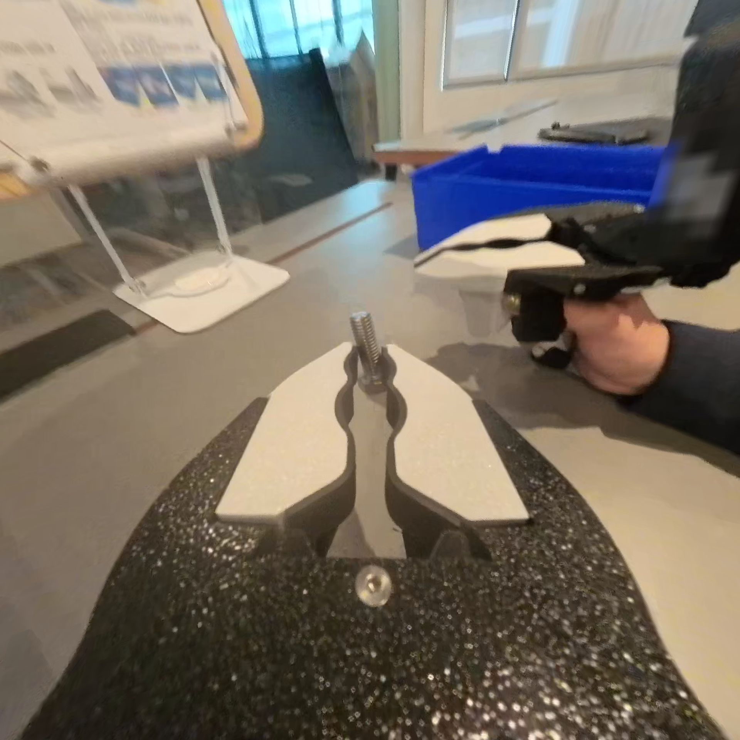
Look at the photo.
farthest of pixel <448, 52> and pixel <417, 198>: pixel <448, 52>
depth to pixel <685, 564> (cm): 16
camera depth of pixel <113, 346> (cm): 35
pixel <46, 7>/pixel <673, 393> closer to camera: pixel <673, 393>
